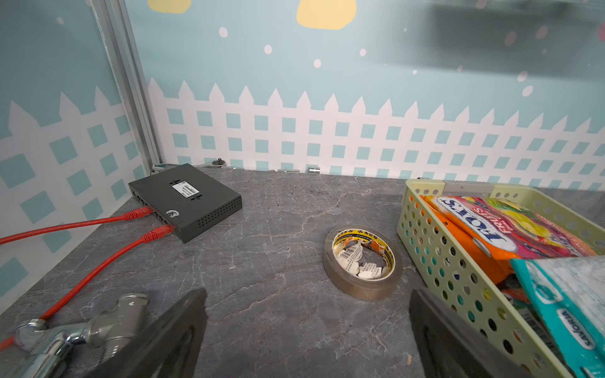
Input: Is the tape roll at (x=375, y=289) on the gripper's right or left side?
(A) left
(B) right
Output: (B)
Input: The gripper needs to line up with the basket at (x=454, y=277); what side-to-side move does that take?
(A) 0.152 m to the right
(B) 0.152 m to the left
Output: (A)
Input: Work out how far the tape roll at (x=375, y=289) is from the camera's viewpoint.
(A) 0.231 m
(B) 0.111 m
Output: (A)
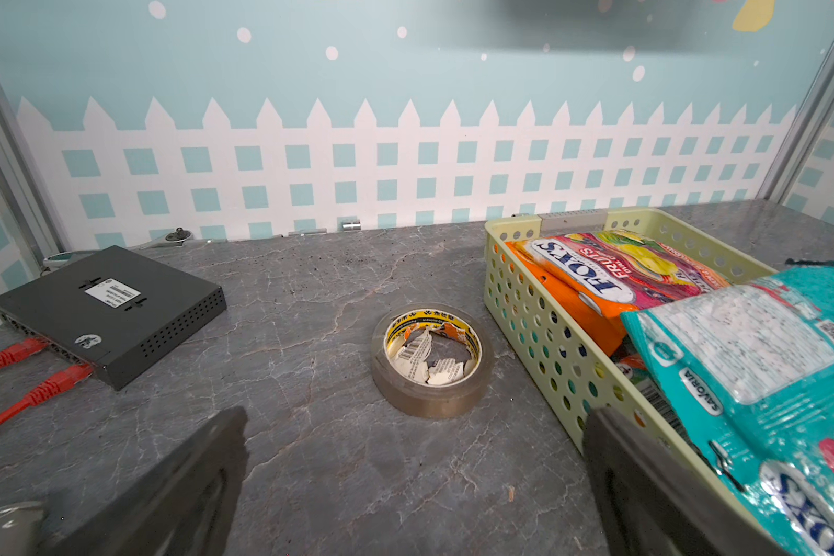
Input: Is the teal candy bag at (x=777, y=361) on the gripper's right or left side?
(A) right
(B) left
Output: (A)
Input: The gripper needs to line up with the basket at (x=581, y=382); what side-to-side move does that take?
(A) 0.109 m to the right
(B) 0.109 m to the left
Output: (A)
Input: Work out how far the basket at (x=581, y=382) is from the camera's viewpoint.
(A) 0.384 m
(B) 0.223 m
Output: (B)
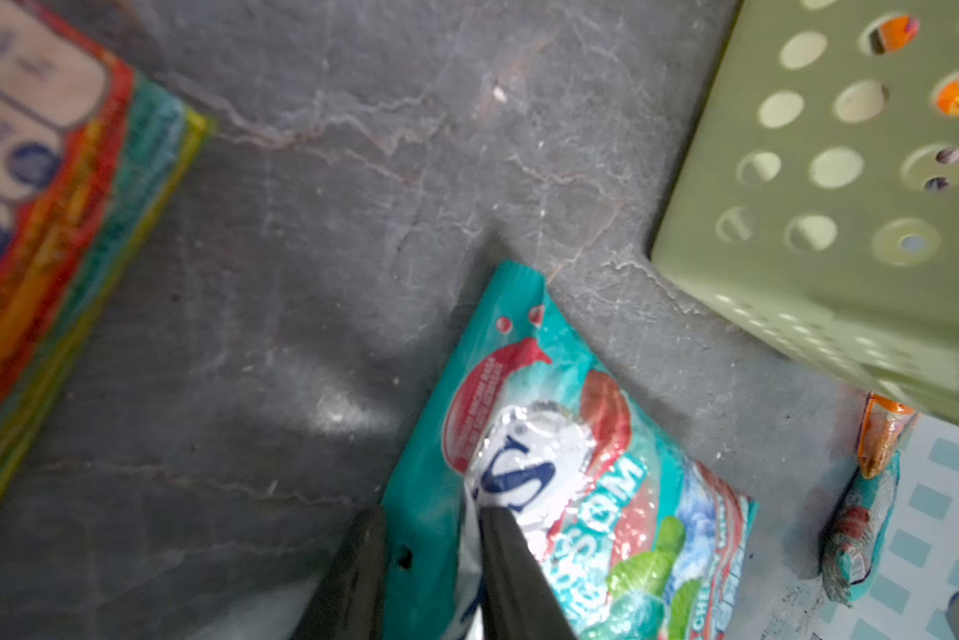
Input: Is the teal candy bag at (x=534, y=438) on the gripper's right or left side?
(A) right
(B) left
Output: (A)
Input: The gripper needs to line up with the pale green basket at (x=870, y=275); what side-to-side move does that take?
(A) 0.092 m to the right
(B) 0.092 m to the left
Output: (A)
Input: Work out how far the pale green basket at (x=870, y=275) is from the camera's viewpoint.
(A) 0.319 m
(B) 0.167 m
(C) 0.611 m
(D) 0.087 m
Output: (D)
